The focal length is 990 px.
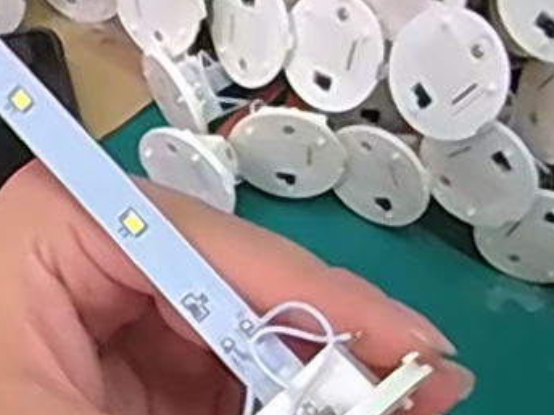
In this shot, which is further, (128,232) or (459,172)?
(459,172)

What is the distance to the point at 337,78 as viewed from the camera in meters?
0.330

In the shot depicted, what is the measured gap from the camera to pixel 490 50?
0.961 feet

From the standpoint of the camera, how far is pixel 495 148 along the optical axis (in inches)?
12.06

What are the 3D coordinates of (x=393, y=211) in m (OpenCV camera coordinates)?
(0.039, 0.002, 0.341)

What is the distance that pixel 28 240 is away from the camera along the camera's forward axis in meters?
0.188

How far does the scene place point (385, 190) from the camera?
338 mm

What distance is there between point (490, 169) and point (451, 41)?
0.043 meters

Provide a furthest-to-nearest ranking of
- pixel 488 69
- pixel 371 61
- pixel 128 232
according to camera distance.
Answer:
pixel 371 61 > pixel 488 69 > pixel 128 232

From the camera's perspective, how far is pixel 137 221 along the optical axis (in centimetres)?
17.6

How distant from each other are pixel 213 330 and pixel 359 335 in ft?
0.083

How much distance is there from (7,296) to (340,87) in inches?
6.73

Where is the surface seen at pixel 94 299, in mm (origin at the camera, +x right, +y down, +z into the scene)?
(-35, 18, 189)

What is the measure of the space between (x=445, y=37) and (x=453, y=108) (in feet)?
0.069

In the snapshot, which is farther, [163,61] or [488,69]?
[163,61]

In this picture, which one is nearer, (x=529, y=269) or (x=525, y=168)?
(x=525, y=168)

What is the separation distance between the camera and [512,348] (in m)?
0.331

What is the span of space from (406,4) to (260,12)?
52mm

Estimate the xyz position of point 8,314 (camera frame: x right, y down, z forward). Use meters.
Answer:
(-0.051, 0.020, 0.184)

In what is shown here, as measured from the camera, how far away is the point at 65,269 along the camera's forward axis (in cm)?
18.6

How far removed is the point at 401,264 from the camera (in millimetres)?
345

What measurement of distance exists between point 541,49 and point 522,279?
0.290ft

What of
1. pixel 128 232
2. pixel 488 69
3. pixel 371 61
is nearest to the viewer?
pixel 128 232
